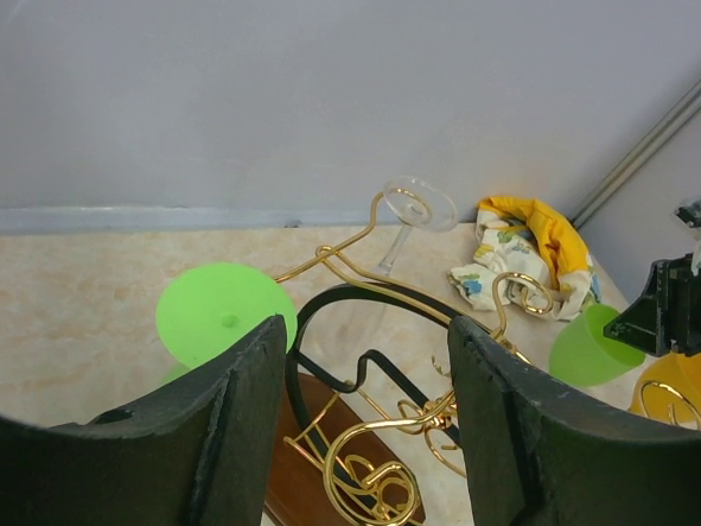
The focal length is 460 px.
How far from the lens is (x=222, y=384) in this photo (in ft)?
0.30

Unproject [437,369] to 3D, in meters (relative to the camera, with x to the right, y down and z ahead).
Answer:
(0.113, 0.138, 0.595)

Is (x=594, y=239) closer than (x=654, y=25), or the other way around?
(x=654, y=25)

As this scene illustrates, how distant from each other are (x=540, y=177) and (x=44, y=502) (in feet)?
2.99

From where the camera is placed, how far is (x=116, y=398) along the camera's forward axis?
0.46 m

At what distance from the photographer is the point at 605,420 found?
0.07 meters

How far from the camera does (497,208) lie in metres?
0.83

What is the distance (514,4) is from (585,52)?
6.63 inches

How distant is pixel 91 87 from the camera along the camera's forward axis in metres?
0.47

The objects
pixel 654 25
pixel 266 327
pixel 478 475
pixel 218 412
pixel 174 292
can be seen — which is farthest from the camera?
pixel 654 25

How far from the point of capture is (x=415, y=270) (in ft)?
2.34

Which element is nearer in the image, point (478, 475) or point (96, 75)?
point (478, 475)

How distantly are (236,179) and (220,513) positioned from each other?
0.57 meters

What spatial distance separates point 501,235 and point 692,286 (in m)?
0.34

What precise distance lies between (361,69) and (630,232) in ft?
2.21

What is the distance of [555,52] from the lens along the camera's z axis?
0.62 metres

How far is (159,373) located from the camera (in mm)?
486

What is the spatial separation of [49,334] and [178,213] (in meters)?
0.22

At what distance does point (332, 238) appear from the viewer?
2.286ft

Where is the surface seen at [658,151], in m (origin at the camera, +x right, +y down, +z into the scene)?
(0.577, -0.209, 0.842)

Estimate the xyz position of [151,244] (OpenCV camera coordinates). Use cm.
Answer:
(-24.8, -2.4, 58.4)

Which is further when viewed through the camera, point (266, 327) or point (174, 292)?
point (174, 292)

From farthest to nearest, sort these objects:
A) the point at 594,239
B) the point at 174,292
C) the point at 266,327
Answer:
the point at 594,239 > the point at 174,292 > the point at 266,327
